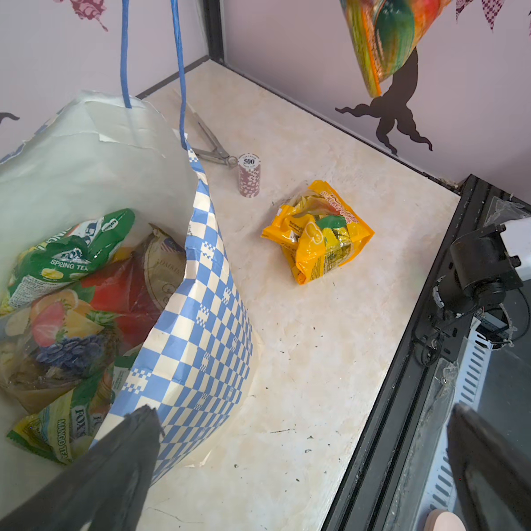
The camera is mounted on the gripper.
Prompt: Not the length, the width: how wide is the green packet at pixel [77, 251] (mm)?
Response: Just about 51 millimeters.

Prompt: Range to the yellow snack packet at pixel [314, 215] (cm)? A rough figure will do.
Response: It's about 45 centimeters away.

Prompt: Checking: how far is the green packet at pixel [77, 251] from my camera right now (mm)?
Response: The green packet at pixel [77, 251] sits about 316 millimeters away.

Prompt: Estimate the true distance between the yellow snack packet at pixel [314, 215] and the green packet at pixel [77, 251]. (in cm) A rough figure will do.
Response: About 30 centimeters, straight-line.

